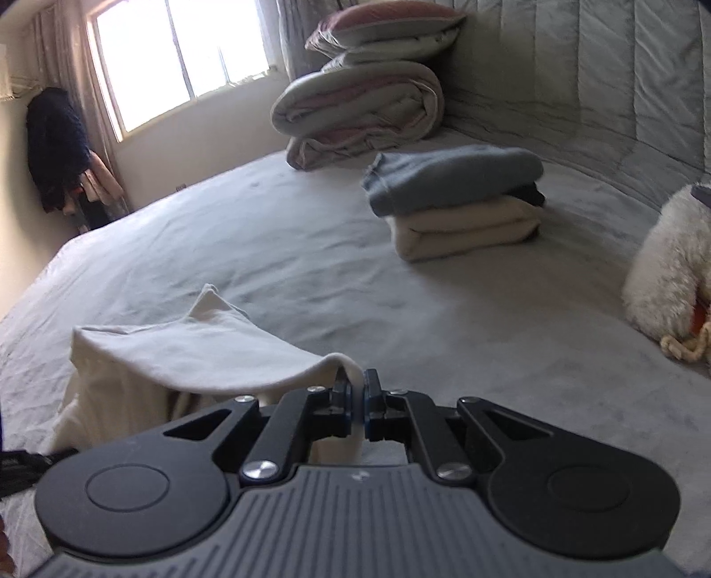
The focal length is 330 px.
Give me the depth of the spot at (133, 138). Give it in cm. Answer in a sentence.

The depth of the spot at (133, 138) is 187.0cm.

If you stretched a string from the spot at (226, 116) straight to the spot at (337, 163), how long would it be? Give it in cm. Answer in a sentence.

The distance separating the spot at (226, 116) and the spot at (337, 163) is roughly 172.3cm.

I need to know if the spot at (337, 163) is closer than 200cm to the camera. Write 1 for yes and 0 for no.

1

